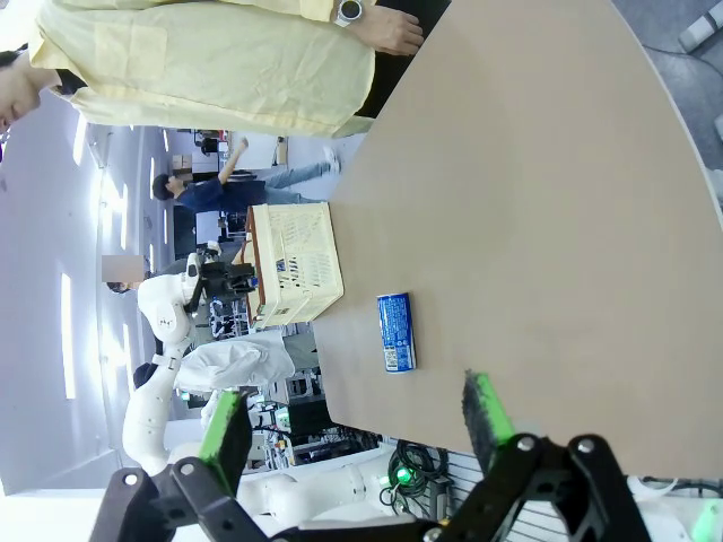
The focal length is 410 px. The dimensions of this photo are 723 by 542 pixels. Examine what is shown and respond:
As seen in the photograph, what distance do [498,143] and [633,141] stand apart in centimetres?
18.0

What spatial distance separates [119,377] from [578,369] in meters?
4.796

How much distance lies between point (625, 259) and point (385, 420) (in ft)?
2.110

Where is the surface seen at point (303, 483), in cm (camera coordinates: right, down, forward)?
(-15.1, 53.4, 96.4)

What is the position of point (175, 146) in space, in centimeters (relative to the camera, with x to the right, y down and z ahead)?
(-243.5, -175.2, 477.3)

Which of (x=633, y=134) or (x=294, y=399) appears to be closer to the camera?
(x=633, y=134)

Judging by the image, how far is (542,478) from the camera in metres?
0.093

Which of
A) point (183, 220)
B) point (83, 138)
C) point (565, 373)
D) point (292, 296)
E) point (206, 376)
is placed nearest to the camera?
point (565, 373)

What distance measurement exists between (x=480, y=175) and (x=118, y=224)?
5111 millimetres

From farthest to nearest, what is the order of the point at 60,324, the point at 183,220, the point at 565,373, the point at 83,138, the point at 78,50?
the point at 183,220
the point at 83,138
the point at 60,324
the point at 78,50
the point at 565,373

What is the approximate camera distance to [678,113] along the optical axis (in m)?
0.229

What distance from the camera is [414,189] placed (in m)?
0.628

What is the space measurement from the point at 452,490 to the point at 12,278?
119.85 inches

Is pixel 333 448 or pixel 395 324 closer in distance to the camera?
pixel 395 324

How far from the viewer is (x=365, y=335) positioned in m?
0.891

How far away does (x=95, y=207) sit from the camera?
3934mm

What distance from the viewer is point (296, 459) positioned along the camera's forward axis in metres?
3.196

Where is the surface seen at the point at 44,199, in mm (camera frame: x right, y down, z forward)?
(-2748, -697, 2727)

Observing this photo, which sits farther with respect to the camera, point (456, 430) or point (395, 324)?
point (395, 324)

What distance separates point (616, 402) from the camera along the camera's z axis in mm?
312

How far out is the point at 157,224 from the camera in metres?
4.720

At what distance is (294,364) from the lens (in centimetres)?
230.8

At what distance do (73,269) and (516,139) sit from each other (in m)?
4.091
